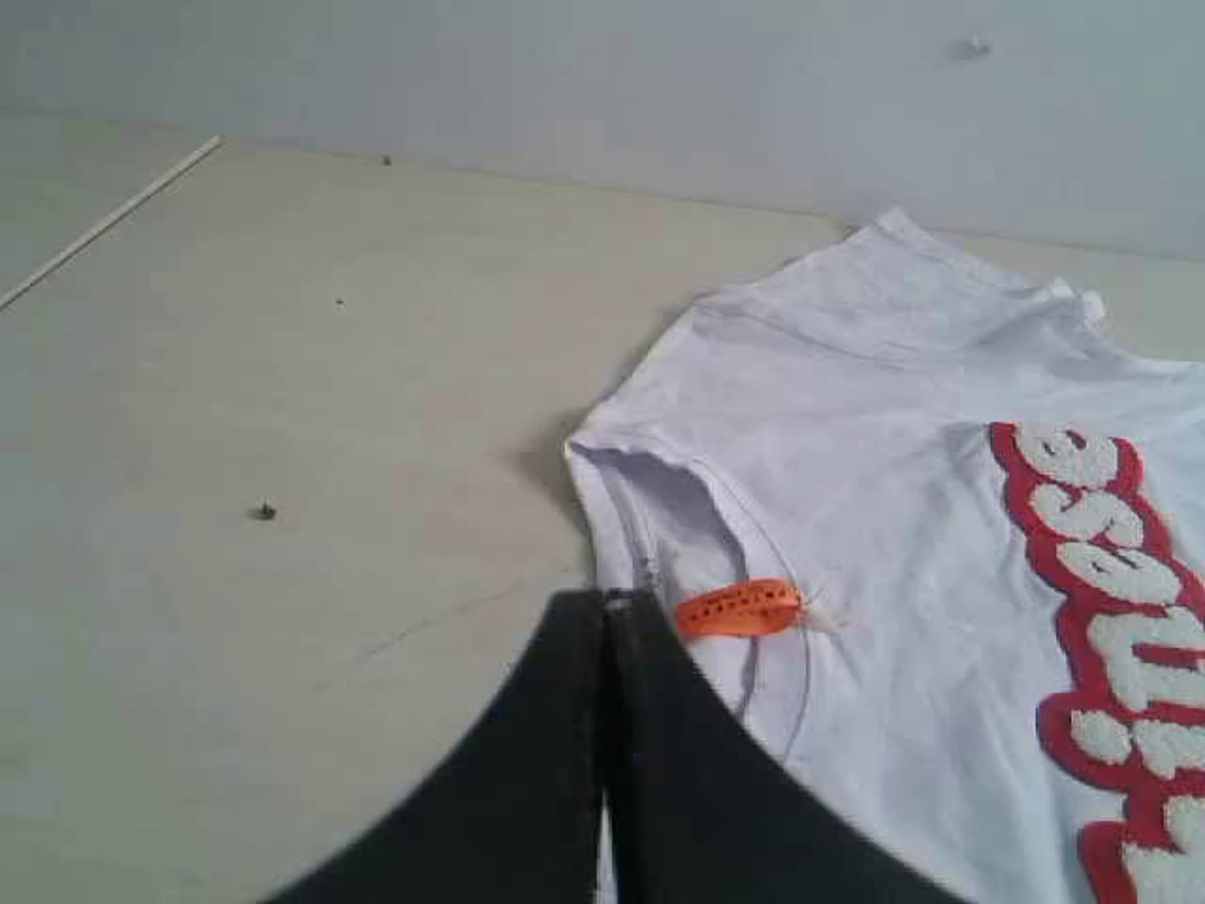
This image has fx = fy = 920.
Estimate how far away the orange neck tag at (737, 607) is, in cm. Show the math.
True size ≈ 1.9 cm
Opposite edges: (732, 584), (745, 637)
Size in the image = √((745 − 732)² + (637 − 584)²) = 55 px
Depth = focal length × true size / size in the image = 920 × 1.9 / 55 = 31.8 cm
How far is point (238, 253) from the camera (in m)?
0.553
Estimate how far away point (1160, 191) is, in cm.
63.2
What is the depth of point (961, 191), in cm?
64.8
